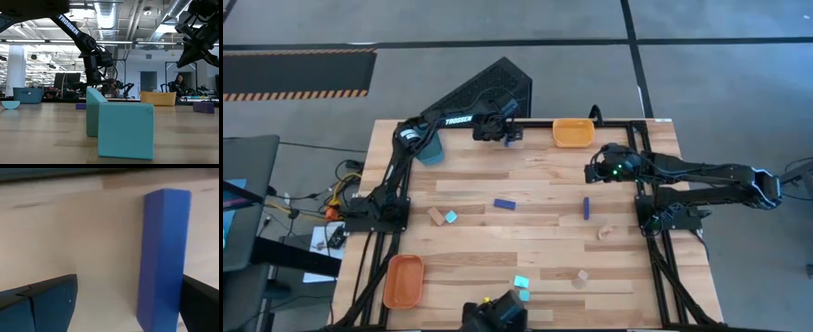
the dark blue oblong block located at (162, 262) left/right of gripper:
right
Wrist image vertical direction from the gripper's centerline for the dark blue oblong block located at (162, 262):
up
